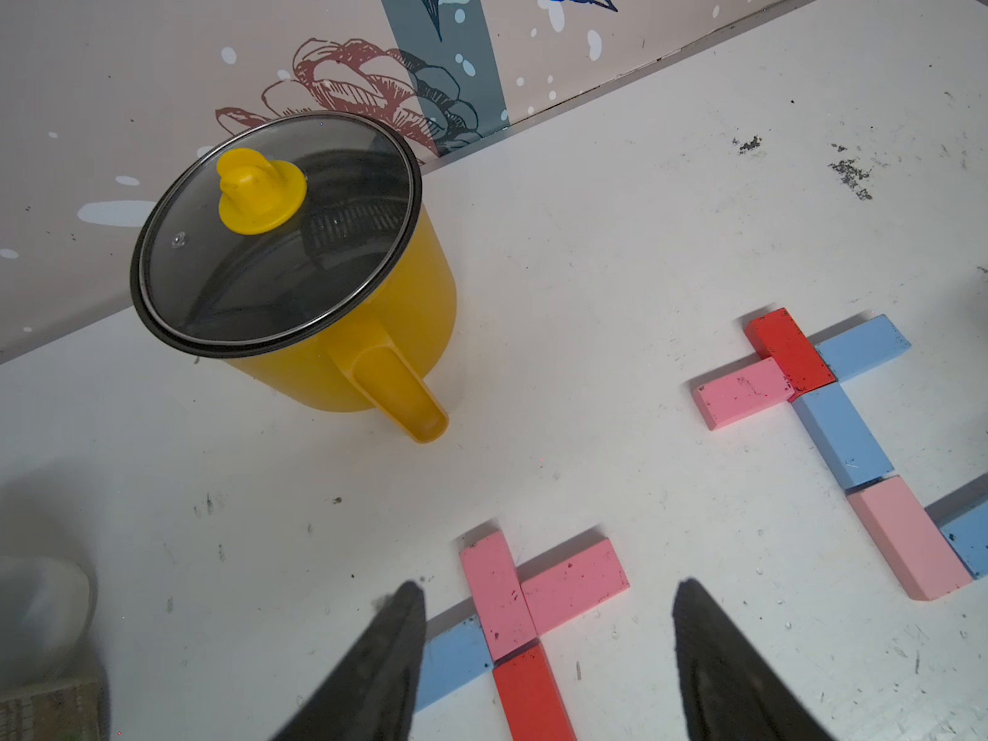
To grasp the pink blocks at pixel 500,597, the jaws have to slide left.
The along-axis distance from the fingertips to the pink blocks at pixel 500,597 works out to 0.101 metres.
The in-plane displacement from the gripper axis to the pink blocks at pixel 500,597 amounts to 0.027 metres left and 0.142 metres down.
